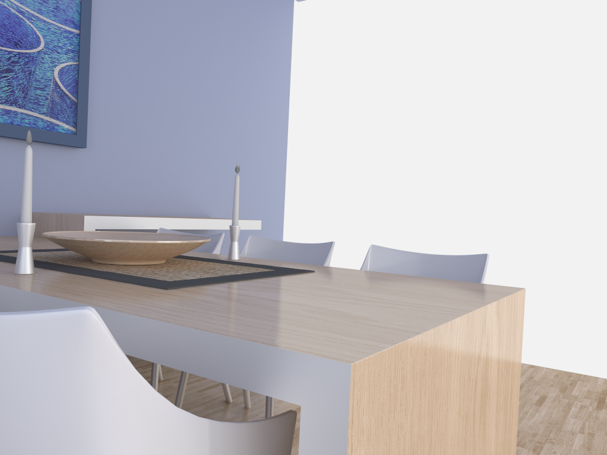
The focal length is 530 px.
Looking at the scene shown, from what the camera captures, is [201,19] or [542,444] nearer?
[542,444]

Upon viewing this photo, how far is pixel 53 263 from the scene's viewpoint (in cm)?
148

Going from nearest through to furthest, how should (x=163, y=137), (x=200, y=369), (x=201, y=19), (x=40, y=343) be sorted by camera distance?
1. (x=40, y=343)
2. (x=200, y=369)
3. (x=163, y=137)
4. (x=201, y=19)

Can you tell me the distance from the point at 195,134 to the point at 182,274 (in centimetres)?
234

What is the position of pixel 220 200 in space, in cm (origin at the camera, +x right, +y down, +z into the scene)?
(-60, -20, 381)

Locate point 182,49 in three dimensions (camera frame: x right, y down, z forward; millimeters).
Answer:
(-789, -1165, 3438)

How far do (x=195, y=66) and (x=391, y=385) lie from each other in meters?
3.22

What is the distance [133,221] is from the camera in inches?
104

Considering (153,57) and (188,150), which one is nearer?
(153,57)

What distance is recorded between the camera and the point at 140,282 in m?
1.20

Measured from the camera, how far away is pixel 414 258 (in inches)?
76.4

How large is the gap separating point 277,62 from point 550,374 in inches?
119

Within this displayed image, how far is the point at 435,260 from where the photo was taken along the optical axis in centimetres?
190

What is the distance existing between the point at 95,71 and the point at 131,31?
37 centimetres

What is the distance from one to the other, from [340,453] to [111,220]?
214 cm

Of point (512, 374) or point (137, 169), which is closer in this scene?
point (512, 374)

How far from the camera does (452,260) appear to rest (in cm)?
186

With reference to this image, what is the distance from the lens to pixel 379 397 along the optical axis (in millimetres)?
696

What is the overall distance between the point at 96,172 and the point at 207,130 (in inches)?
37.1

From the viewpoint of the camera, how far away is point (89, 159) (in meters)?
2.92

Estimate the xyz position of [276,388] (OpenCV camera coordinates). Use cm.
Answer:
(-4, 21, 69)

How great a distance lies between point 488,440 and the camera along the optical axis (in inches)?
47.3

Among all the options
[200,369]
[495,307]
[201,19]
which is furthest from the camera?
[201,19]
